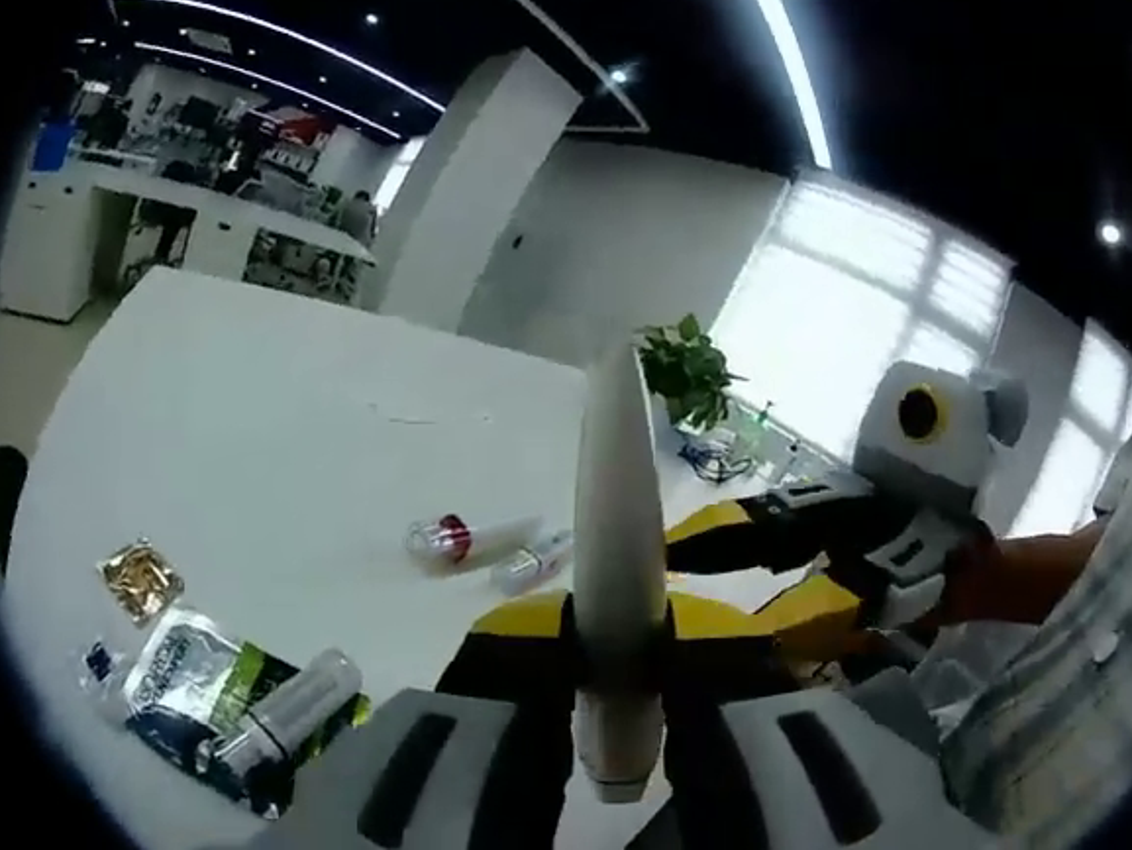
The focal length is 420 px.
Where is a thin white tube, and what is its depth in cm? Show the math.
Position in the image: (620, 558)
Opposite edges: (573, 573), (666, 573)
Size in the image = 666 − 573 = 93 px
Actual size ≈ 2.2 cm
Distance from the camera = focal length × actual size / size in the image = 420 × 2.2 / 93 = 9.9 cm
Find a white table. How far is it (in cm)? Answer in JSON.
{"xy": [259, 421], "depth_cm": 35.2}
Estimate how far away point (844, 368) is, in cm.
234.9
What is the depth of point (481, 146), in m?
2.32
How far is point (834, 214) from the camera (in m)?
2.41
